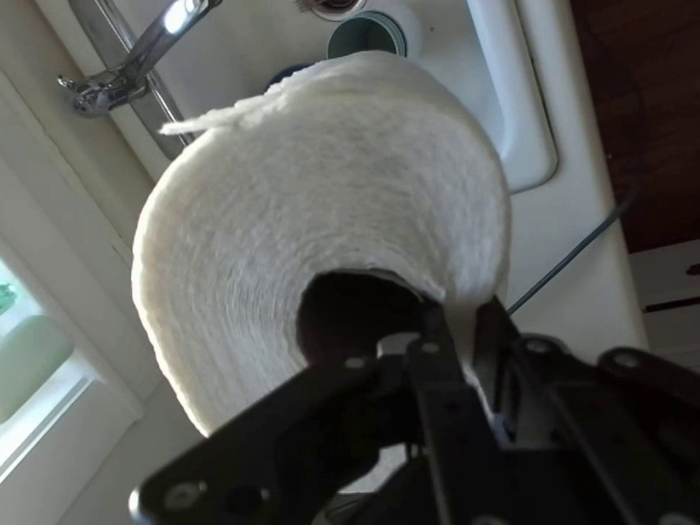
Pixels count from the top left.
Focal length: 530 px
Q1. I'm trying to figure out if pixel [325, 157] or pixel [469, 488] is closer to the camera. Which?
A1. pixel [469, 488]

Q2. I'm trying to figure out if pixel [383, 394] or pixel [641, 97] is closer to the camera. Which?
A2. pixel [383, 394]

Q3. I'm trying to figure out if pixel [544, 352] or pixel [109, 492] is closer to the camera. Which?
A3. pixel [544, 352]

Q4. how far between pixel [109, 492] and pixel [161, 265]
A4. around 66.8 cm

